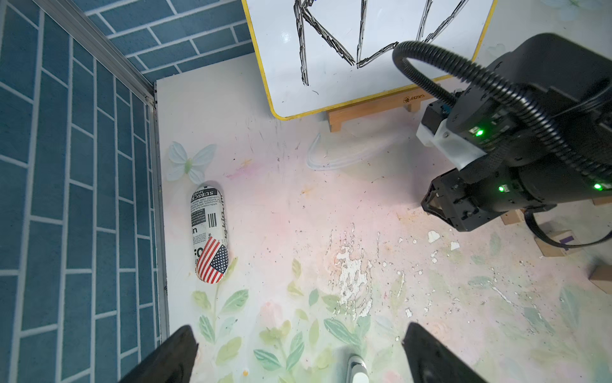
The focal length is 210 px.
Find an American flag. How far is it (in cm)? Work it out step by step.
Pixel: (209, 231)
Opposite edges: (192, 236), (227, 233)
Span in the image = √((227 - 192)² + (236 - 233)²) = 35 px
True span ≈ 6.3 cm
Depth = focal length × true span / span in the image = 210 × 6.3 / 35 = 37.8 cm
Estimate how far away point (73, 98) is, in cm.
35.8
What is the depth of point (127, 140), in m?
0.453
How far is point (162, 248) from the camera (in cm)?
45.4
